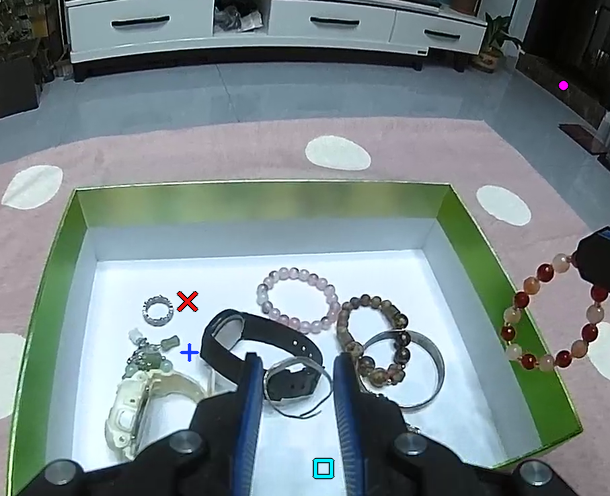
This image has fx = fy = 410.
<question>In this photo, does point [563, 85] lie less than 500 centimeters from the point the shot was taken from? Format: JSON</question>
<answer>{"result": true}</answer>
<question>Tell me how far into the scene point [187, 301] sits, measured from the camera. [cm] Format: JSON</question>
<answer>{"result_cm": 28.0}</answer>
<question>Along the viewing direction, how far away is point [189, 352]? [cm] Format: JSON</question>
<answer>{"result_cm": 25.3}</answer>
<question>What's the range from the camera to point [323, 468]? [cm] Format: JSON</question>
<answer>{"result_cm": 21.1}</answer>
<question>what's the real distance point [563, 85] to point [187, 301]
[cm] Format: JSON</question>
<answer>{"result_cm": 278.5}</answer>
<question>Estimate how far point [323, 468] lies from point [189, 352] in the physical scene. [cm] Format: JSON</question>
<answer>{"result_cm": 11.1}</answer>
